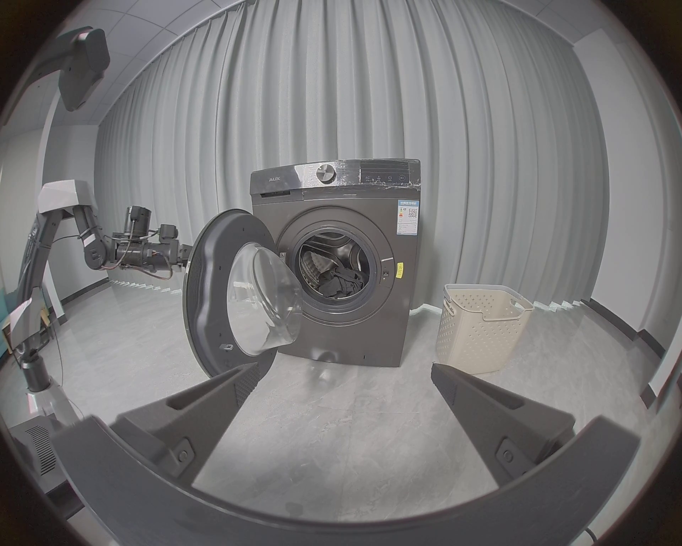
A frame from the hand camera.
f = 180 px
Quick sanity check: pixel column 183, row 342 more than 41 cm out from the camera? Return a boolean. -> True
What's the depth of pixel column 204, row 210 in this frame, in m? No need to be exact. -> 1.20 m from the camera.
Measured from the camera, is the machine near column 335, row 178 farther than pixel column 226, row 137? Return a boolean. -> False
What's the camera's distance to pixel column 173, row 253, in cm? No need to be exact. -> 40 cm from the camera.
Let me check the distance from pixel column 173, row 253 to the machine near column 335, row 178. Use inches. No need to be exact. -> The distance is about 21 in.
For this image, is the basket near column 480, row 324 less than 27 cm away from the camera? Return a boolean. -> False
